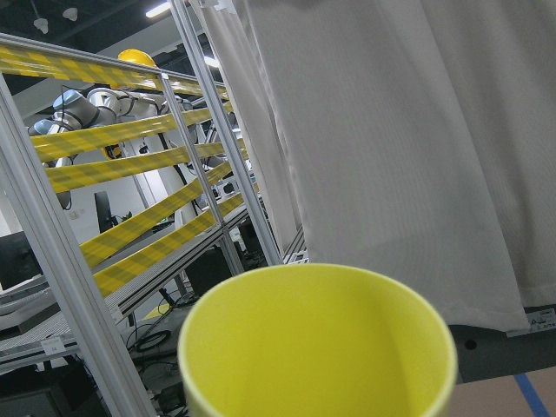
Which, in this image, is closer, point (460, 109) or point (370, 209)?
point (460, 109)

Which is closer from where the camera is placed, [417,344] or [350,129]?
[417,344]

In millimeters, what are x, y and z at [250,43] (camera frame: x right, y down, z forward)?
(-64, -385, 934)

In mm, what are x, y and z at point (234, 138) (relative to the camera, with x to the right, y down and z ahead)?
(-105, -171, 960)

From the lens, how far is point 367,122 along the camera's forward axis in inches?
35.08

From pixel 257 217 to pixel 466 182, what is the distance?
1.537ft

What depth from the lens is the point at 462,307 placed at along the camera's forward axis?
914mm

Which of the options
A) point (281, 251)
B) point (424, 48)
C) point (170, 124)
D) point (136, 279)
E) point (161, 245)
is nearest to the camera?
point (424, 48)

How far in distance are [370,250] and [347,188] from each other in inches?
6.08

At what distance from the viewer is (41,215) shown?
38.4cm

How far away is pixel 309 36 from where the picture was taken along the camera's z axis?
88.6cm

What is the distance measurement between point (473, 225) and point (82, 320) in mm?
747

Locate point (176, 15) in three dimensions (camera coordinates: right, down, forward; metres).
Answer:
(-0.226, -0.436, 0.899)

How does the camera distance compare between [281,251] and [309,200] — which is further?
[281,251]

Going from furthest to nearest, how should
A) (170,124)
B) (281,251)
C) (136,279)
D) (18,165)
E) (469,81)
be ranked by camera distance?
(170,124) > (136,279) > (281,251) > (469,81) > (18,165)

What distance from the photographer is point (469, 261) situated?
87.0 centimetres

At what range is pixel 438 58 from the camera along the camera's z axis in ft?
2.562

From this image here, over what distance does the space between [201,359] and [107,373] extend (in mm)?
347

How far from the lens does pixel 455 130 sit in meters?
0.795

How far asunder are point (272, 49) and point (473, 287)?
27.03 inches

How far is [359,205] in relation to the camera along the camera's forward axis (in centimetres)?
92.8

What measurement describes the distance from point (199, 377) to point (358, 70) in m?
0.858

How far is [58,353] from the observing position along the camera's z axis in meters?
1.216
